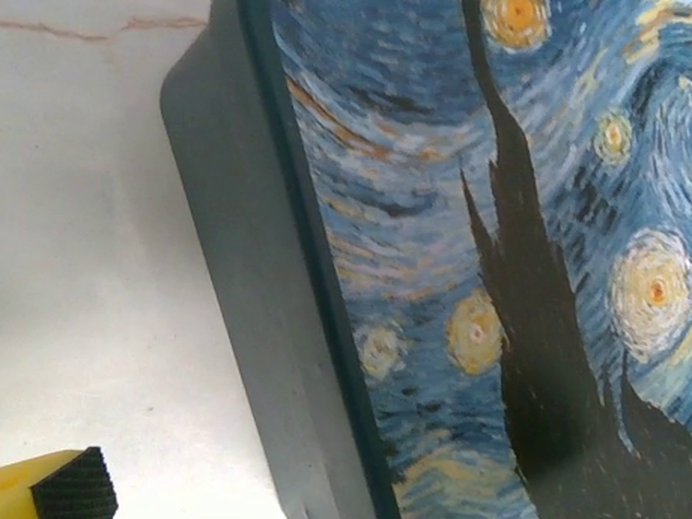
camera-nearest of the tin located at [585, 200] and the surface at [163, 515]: The tin located at [585, 200].
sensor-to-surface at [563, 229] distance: 9.2 centimeters.
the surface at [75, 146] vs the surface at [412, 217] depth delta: 5.0 centimeters.
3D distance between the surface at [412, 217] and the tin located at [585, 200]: 3.3 centimeters.
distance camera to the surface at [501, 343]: 8.7 centimeters.
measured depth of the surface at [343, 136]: 7.4 centimeters.
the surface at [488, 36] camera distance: 8.3 centimeters.
